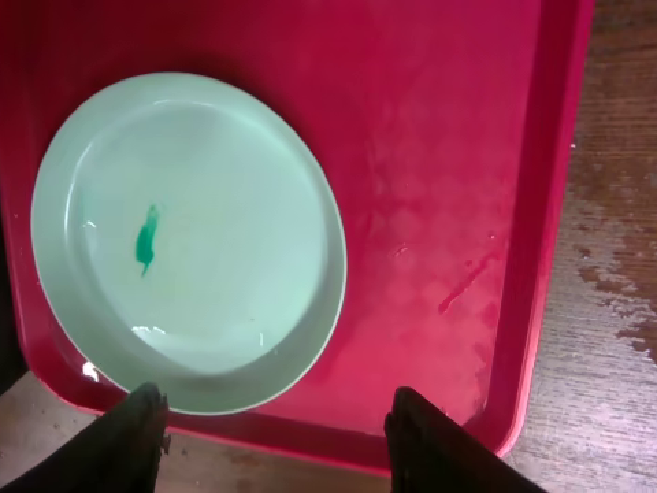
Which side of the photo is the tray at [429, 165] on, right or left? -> right
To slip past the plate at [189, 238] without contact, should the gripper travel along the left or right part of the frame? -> right
